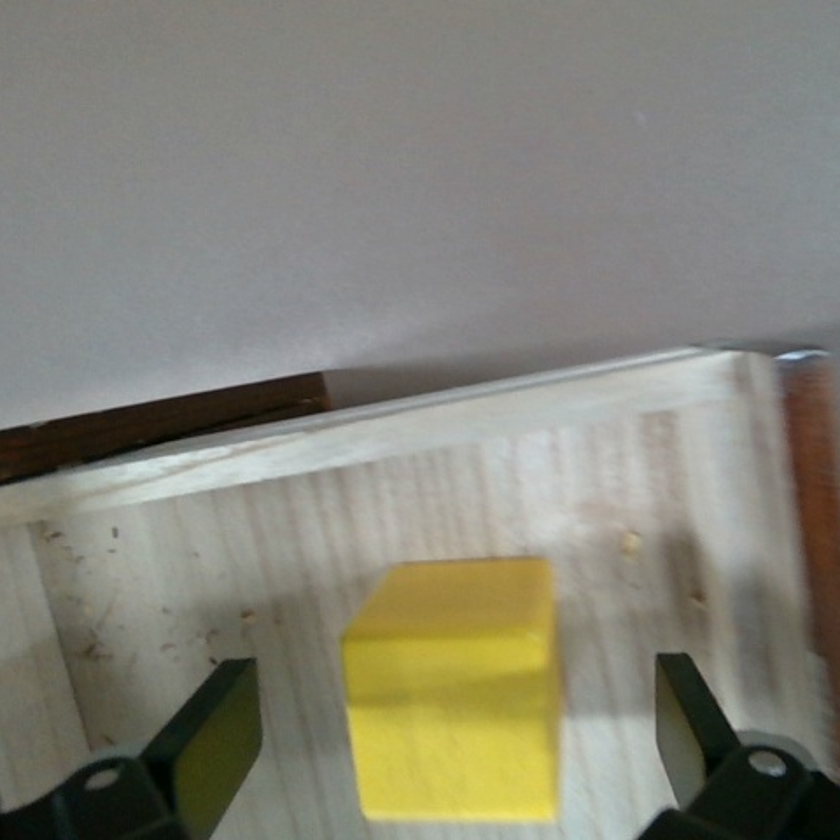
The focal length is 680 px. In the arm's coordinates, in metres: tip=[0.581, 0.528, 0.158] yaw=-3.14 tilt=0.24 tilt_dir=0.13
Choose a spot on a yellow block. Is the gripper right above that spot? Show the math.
Yellow block: pixel (450, 648)
Where the gripper would land: (458, 669)
Gap right in the picture ≈ -0.001 m
Gap up in the picture ≈ 0.007 m
Picture right, in the arm's axes = (cos(yaw), sin(yaw)) = (cos(-3.14), sin(-3.14)) = (-1.000, -0.002)
Picture up, in the arm's axes = (-sin(yaw), cos(yaw)) = (0.002, -1.000)
Move = gap right × picture right + gap up × picture up = -0.001 × (-1.000, -0.002) + 0.007 × (0.002, -1.000) = (0.001, -0.007) m
Target = tip + move = (0.581, 0.528) + (0.001, -0.007) = (0.582, 0.521) m
Length of the move = √(0.001² + (-0.007)²) = 0.007 m
Lined up (within 0.02 m)? 0.007 < 0.02, so yes
